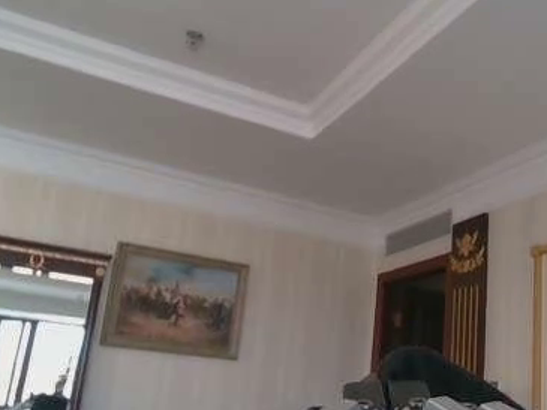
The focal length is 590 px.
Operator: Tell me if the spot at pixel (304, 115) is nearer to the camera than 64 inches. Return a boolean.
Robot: False
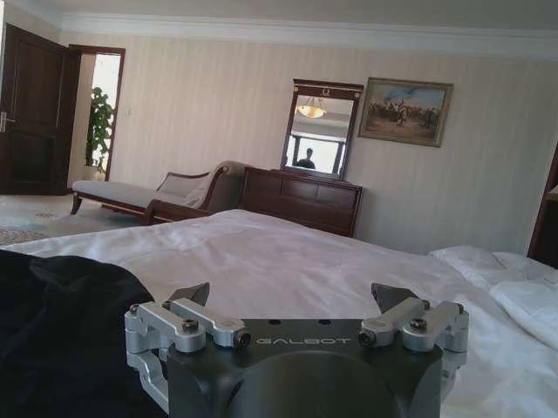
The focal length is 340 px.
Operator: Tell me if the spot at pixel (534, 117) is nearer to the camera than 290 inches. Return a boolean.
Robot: True
